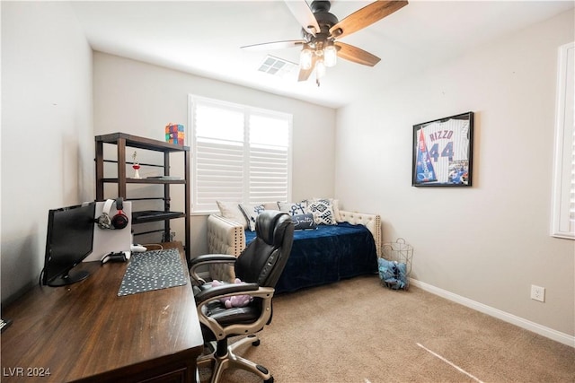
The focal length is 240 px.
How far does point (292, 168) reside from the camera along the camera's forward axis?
12.5 ft

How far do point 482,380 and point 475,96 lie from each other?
2412 mm

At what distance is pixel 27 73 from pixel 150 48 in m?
1.56

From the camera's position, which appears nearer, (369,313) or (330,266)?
(369,313)

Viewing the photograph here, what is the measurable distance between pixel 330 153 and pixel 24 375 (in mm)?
4011

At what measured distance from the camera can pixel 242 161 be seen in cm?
336

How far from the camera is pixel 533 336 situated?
6.34ft

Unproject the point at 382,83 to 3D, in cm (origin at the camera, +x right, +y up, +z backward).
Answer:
(126, 144, -318)

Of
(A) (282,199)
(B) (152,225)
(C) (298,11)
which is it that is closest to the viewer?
(C) (298,11)

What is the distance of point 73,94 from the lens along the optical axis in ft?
5.85

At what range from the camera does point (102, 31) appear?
84.7 inches

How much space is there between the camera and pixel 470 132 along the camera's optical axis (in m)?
2.39

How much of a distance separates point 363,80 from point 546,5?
160 cm

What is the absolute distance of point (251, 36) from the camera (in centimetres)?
219

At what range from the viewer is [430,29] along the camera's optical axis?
206 cm

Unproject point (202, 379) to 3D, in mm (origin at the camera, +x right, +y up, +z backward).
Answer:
(-538, -1196, -1513)

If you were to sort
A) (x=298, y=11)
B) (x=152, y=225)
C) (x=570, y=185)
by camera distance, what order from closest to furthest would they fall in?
(x=298, y=11) → (x=570, y=185) → (x=152, y=225)

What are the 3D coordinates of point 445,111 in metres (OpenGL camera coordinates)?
(1.74, 0.88, -2.64)

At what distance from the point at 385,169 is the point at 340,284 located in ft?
5.49

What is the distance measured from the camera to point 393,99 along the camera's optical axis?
3.21 m

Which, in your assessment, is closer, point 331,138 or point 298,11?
point 298,11

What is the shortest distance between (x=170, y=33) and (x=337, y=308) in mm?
3044

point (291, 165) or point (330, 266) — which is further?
point (291, 165)
